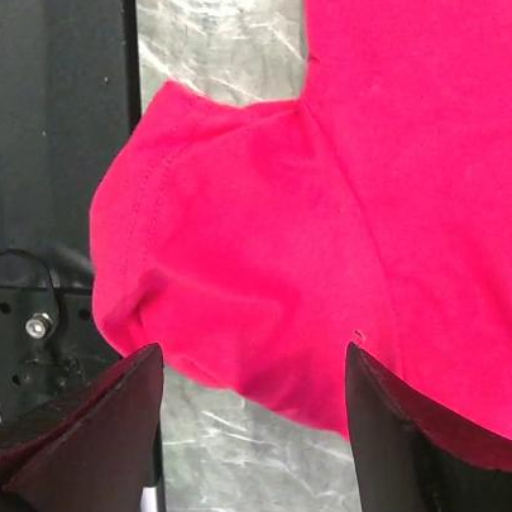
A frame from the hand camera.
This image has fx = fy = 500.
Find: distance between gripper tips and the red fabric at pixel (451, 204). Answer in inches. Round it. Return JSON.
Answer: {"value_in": 4}
